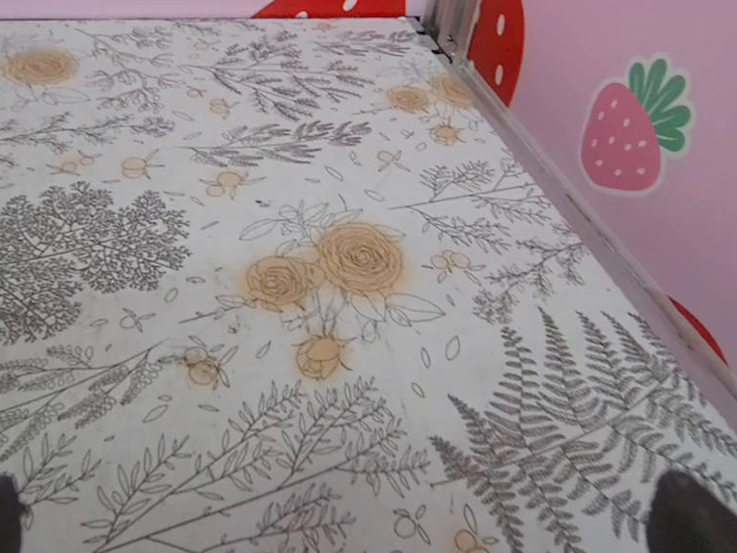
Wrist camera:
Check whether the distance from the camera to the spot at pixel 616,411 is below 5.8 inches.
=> no
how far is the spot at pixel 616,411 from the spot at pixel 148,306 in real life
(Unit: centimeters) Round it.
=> 19 centimeters
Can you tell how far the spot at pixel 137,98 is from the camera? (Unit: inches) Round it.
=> 14 inches
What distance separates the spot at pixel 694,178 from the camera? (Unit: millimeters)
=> 348 millimeters
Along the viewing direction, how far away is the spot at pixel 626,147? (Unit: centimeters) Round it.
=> 39 centimeters
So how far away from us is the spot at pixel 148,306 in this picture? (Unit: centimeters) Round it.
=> 26 centimeters
